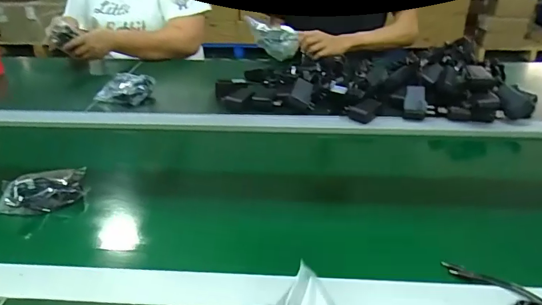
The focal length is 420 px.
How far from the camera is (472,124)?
0.84m

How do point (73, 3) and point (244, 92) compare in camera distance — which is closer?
point (244, 92)

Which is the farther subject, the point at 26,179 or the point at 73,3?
the point at 73,3

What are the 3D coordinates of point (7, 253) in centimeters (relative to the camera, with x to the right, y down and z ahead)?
(-122.8, 47.2, 195.5)

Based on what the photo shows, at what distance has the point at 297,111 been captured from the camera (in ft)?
2.98

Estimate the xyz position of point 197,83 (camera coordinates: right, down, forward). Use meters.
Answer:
(-0.236, -0.222, 1.359)

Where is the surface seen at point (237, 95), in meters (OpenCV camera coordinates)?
(-0.078, -0.131, 0.973)

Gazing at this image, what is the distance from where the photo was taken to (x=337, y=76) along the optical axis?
3.493ft

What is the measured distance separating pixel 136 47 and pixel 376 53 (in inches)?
29.08

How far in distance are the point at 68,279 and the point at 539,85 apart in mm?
1295

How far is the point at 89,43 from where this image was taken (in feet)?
3.89

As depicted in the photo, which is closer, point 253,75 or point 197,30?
point 253,75

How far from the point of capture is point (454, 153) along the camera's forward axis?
35.88 inches

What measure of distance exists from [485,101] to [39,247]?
82.45 inches

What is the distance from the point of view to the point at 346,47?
1.20 meters

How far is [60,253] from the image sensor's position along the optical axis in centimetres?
216.6

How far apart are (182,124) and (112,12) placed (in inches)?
26.42

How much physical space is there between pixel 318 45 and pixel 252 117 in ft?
1.21

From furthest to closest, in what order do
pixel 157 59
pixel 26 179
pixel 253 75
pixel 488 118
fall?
1. pixel 157 59
2. pixel 253 75
3. pixel 488 118
4. pixel 26 179

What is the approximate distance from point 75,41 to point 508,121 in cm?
110.3

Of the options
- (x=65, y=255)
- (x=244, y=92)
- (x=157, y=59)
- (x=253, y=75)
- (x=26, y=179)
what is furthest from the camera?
(x=65, y=255)

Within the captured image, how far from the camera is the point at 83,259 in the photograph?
89.91 inches

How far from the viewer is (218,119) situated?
896mm
